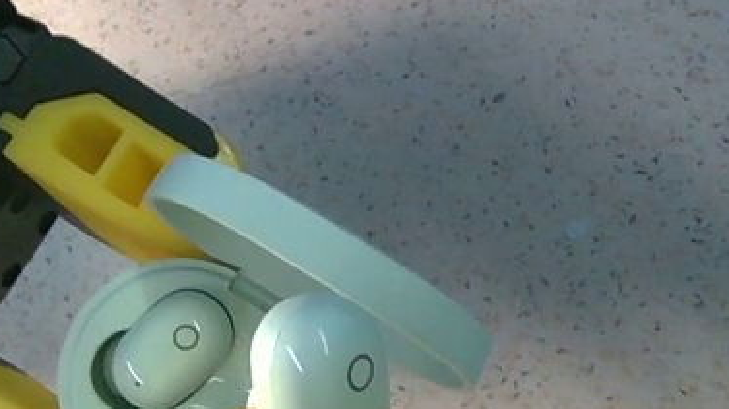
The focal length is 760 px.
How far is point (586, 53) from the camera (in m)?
0.305
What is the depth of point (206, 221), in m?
0.119
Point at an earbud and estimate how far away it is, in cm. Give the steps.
Position in the image: (318, 402)
Opposite edges: (253, 385), (388, 385)
Span in pixels = 388 − 253 = 135 px
Actual span ≈ 1.5 cm
Distance = focal length × actual span / span in pixels = 760 × 1.5 / 135 = 8.4 cm
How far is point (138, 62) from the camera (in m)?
0.375
